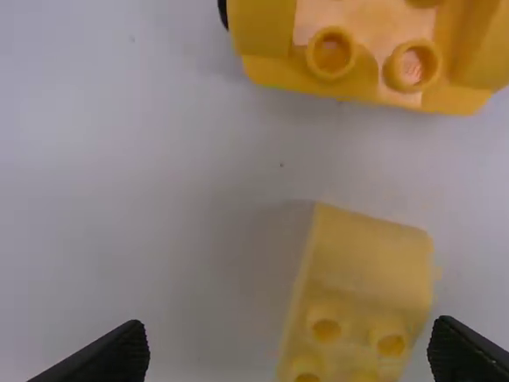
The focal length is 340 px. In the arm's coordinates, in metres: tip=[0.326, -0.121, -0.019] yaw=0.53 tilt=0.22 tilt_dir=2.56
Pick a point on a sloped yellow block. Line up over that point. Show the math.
Sloped yellow block: at (359, 290)
Where the gripper would land: (289, 337)
Error right in the image ~ 0.017 m
Error up in the image ~ 0.020 m
Image right, in the arm's axes = (cos(yaw), sin(yaw)) = (cos(0.53), sin(0.53)) = (0.863, 0.506)
Image up, in the arm's axes = (-sin(yaw), cos(yaw)) = (-0.506, 0.863)
Move = error right * image right + error up * image up = 0.017 * (0.863, 0.506) + 0.020 * (-0.506, 0.863) = (0.005, 0.026) m
Goal = tip + move = (0.326, -0.121) + (0.005, 0.026) = (0.331, -0.095) m
Distance to move = sqrt(0.005**2 + 0.026**2) = 0.026 m
Lined up to begin with (within 0.02 m)? 0.026 >= 0.02, so no
